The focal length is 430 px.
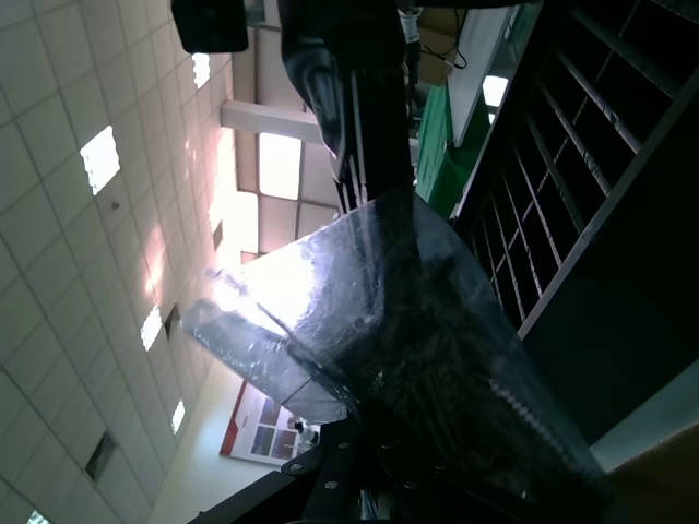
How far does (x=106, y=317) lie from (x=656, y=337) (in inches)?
217.86

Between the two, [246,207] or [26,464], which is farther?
[246,207]

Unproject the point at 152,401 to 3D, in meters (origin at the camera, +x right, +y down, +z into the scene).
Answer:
(-2.954, 2.146, 6.471)

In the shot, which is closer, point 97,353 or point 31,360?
point 31,360

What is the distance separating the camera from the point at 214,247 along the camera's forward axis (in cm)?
815.0

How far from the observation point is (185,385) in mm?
7636

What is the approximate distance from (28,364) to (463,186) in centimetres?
411.0

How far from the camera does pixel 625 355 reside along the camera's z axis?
36.9 centimetres

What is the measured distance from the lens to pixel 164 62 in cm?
535.7

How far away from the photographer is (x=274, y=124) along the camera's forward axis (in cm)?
740.2

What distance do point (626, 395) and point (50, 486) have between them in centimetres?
562.9

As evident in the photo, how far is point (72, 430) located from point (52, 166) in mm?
2846

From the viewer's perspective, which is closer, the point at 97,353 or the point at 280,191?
the point at 97,353

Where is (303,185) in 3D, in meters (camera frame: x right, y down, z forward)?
(-0.871, -1.502, 8.588)

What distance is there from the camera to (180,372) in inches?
289.31

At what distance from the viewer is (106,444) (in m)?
5.351

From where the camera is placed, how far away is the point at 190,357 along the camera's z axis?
7677mm
